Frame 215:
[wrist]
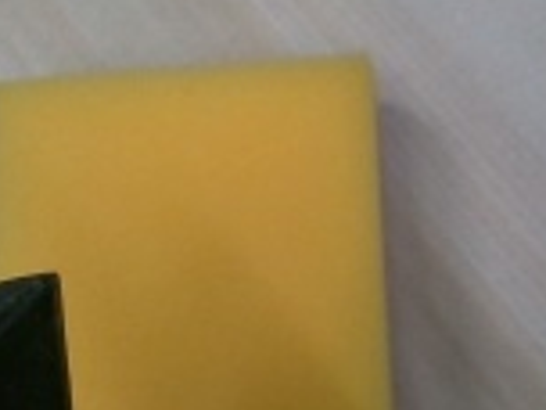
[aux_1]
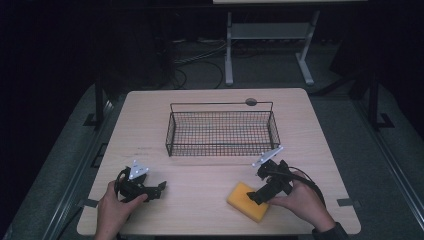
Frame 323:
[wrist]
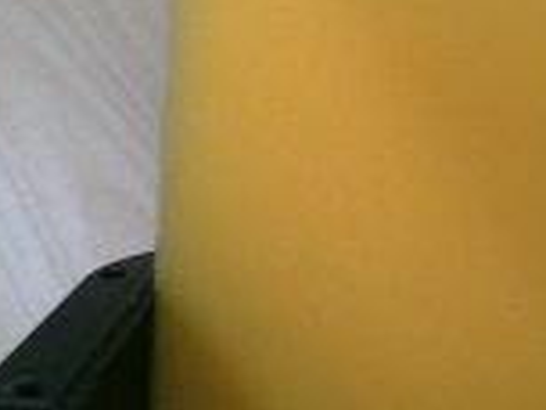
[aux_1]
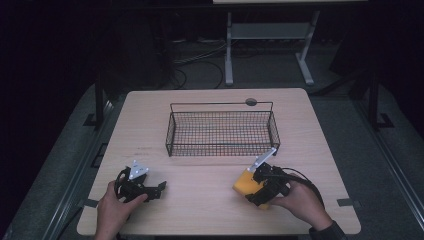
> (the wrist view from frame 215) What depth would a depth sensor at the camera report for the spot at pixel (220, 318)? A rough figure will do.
128 millimetres
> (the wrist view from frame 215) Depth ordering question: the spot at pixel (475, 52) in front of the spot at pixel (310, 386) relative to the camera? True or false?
false
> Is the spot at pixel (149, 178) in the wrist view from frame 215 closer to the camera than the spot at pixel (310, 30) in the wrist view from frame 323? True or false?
false
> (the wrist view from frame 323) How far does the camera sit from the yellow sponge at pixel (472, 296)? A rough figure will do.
79 millimetres
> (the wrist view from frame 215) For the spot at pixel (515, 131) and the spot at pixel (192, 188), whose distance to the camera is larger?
the spot at pixel (515, 131)
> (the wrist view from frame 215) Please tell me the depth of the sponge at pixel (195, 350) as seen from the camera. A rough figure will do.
128 millimetres
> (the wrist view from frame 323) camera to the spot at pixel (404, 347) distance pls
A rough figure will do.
79 millimetres
